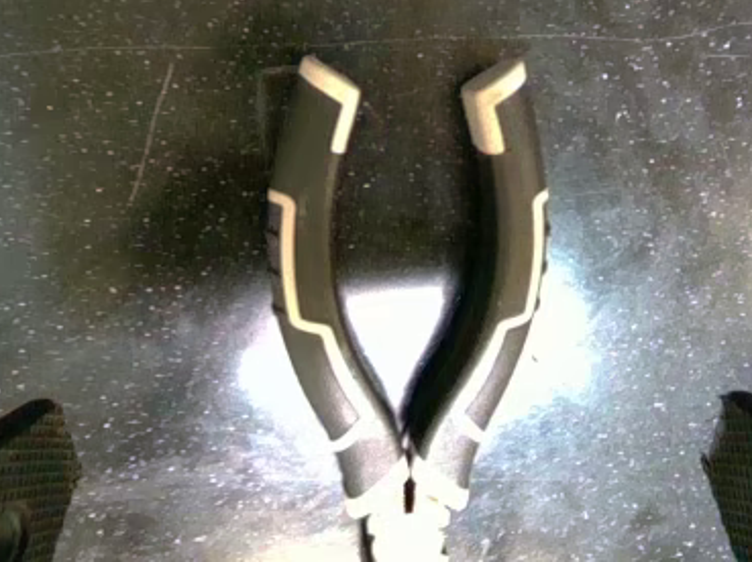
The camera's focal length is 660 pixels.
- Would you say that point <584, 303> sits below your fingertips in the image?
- No.
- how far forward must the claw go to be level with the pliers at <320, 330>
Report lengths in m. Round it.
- The pliers at <320, 330> is 0.03 m ahead.
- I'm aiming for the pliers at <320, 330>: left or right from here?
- Left, I think.
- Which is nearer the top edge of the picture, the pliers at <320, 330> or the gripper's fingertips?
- The pliers at <320, 330> is nearer the top of the picture than the gripper's fingertips.
